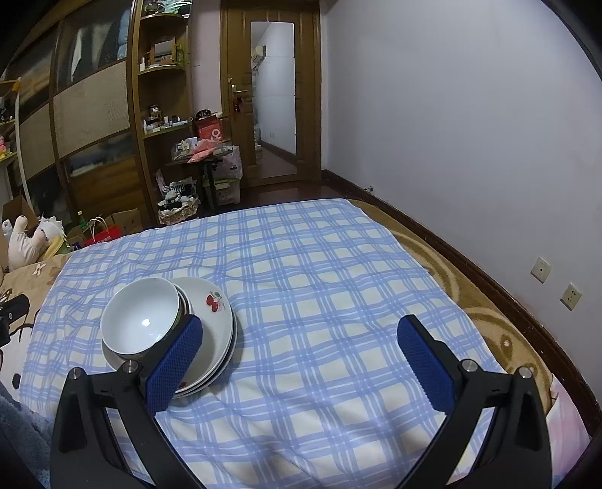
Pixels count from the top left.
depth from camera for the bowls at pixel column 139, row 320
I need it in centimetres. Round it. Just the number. 21
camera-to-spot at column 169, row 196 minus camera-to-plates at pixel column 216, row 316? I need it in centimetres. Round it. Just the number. 99
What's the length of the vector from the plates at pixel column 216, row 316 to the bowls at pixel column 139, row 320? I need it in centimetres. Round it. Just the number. 11
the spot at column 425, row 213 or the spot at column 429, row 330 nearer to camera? spot at column 429, row 330
